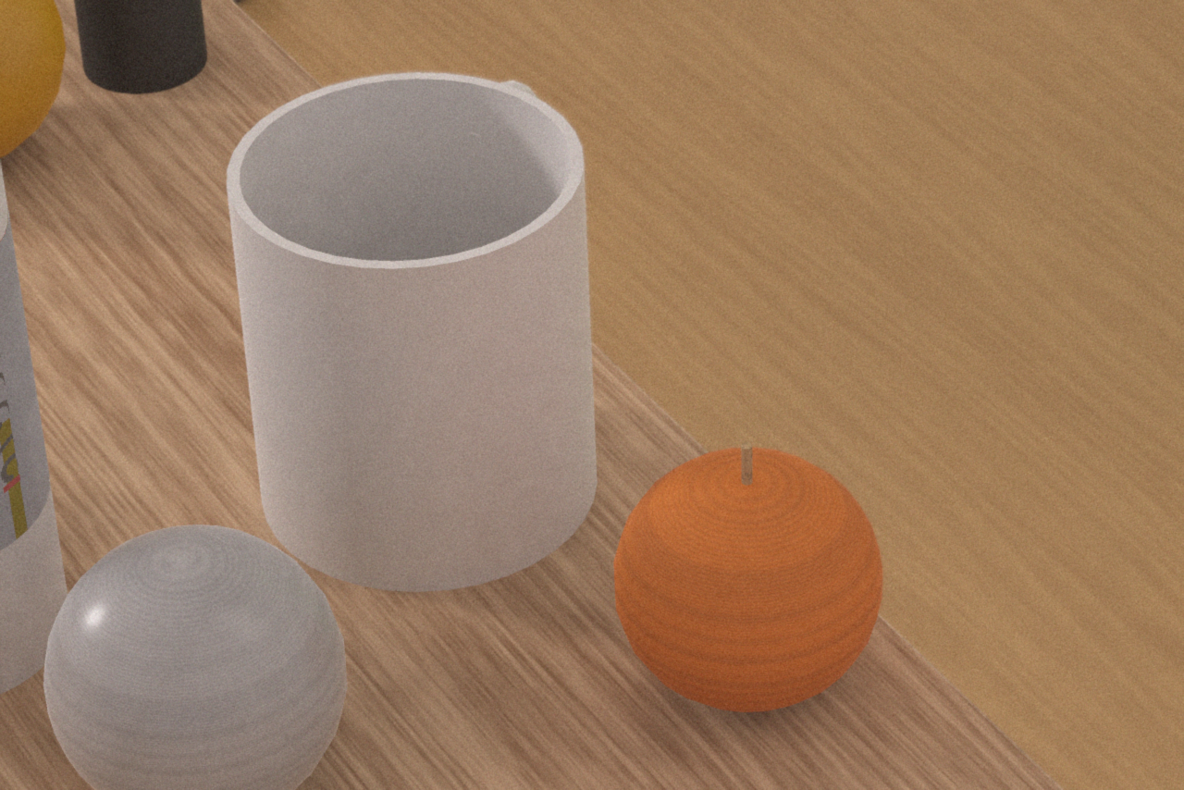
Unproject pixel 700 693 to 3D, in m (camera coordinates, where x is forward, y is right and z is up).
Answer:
(0.816, 0.024, -0.067)

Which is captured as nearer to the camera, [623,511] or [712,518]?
[712,518]

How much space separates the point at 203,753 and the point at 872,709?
160 millimetres

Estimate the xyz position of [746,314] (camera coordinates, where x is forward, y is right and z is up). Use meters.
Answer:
(2.107, 0.090, 0.047)

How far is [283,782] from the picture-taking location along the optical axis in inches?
31.02

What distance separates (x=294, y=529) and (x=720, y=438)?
1.140 metres

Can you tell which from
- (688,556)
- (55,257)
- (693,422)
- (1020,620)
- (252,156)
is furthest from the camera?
(693,422)

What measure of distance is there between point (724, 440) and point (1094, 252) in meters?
0.283

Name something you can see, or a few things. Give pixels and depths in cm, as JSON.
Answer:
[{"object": "ball", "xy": [195, 666], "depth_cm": 76.9}]

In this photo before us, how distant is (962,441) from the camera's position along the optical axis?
2004mm

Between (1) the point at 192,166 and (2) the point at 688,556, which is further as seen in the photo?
(1) the point at 192,166

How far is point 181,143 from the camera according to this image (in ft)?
3.409

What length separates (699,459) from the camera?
82.7 centimetres

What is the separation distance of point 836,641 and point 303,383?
0.140 m

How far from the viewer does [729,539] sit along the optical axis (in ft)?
2.634

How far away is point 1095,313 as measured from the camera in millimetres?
2097

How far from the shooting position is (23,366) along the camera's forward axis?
818mm

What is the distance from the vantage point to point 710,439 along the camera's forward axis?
2012mm
